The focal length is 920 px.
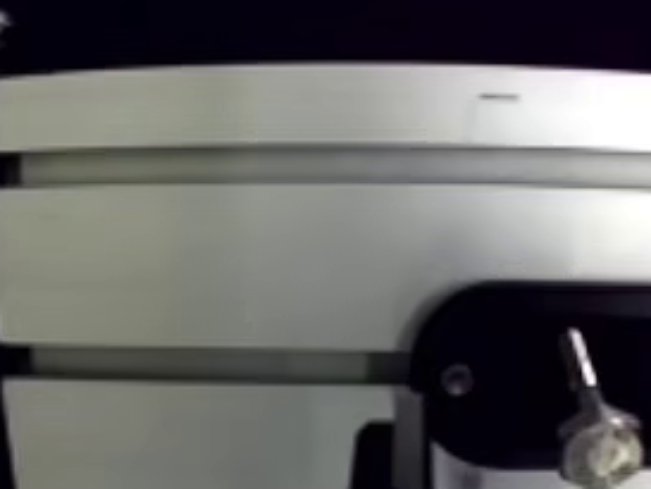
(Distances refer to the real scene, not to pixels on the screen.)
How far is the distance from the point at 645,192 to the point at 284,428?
0.350ft

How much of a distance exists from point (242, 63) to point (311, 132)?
0.024m

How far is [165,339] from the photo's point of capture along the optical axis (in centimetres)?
22.7

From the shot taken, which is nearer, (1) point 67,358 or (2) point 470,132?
(2) point 470,132

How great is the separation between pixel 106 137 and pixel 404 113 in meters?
0.074

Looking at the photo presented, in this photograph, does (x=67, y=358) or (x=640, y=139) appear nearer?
(x=640, y=139)

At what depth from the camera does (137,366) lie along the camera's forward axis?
23.5 cm

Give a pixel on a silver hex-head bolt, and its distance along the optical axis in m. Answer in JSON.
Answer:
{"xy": [594, 423], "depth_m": 0.167}

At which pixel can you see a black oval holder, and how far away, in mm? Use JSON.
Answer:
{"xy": [468, 339], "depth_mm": 211}

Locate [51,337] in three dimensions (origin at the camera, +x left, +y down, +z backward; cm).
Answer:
(7.1, 2.3, -23.0)

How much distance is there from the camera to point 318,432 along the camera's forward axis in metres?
0.227

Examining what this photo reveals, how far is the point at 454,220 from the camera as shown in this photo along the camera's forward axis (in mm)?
218

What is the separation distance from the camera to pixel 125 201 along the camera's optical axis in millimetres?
224

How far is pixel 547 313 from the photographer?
0.208 metres

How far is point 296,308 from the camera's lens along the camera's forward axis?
223 mm

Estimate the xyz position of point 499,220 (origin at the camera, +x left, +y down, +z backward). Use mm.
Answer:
(-41, -6, -217)

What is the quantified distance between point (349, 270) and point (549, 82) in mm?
66

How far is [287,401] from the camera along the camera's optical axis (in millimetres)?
226
